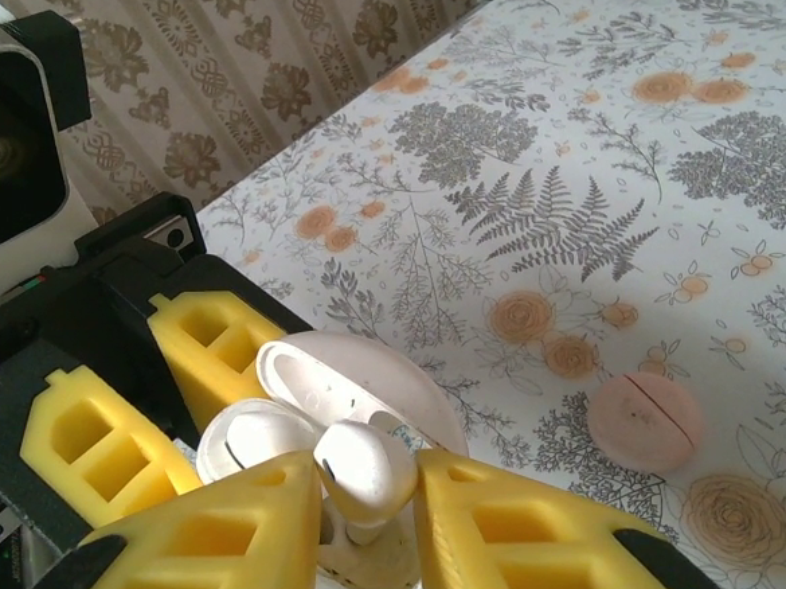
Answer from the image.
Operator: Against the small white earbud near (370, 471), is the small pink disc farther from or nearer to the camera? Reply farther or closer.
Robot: farther
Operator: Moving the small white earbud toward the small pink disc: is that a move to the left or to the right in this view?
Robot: right
